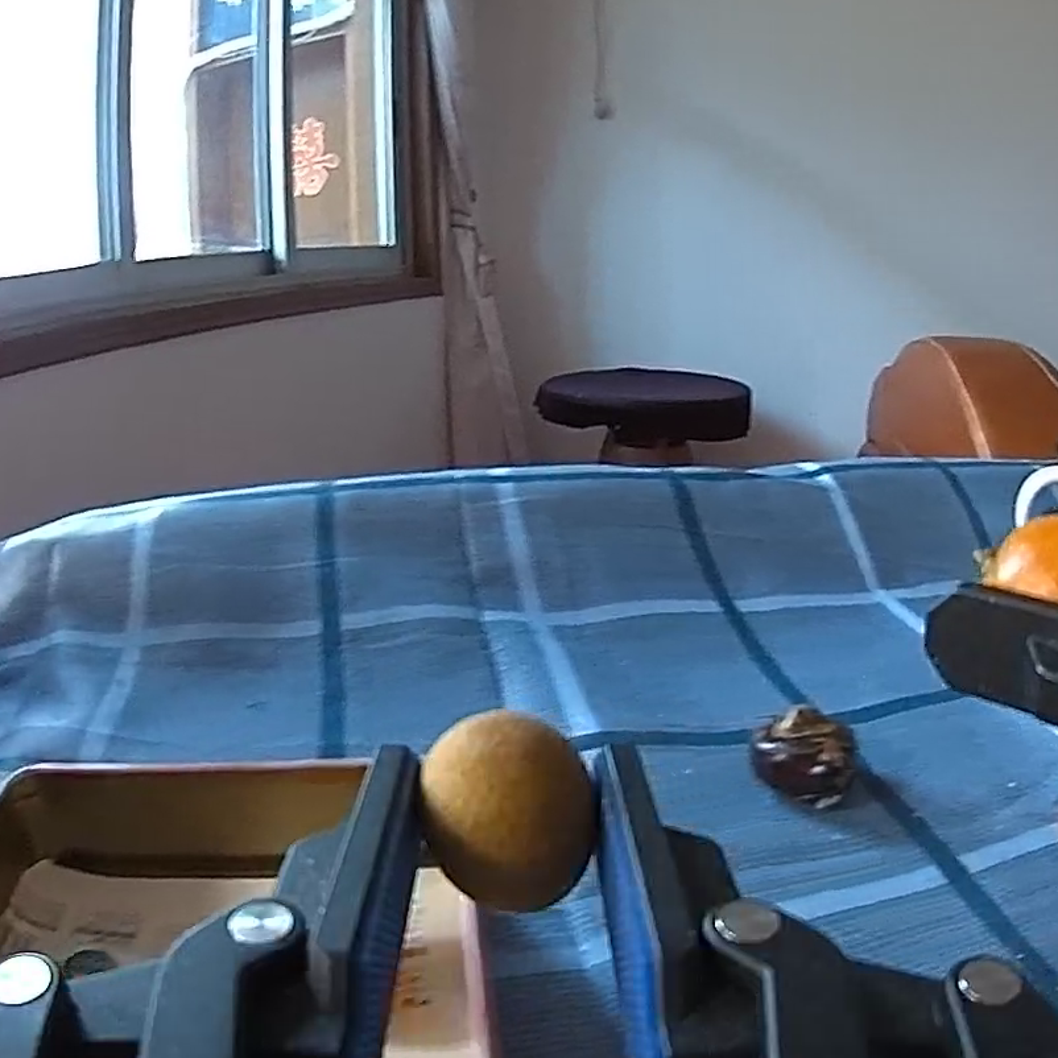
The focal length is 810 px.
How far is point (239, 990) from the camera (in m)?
0.066
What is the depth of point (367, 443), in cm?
210.4
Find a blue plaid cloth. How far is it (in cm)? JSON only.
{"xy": [662, 611], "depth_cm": 41.1}
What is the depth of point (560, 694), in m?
0.346
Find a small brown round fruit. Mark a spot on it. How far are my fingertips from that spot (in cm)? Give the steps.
Where the fingertips would meet: pixel (502, 775), depth: about 13.1 cm
Small brown round fruit: pixel (509, 796), depth: about 10.4 cm
Ahead = object depth - fingertip depth = 10.4 - 13.1 = -2.7 cm
Right of the fingertips: about 0.1 cm
Down from the fingertips: about -0.4 cm
Distance = sqrt(ahead^2 + right^2 + down^2) = sqrt((-2.7)^2 + 0.1^2 + (-0.4)^2) = 2.7 cm
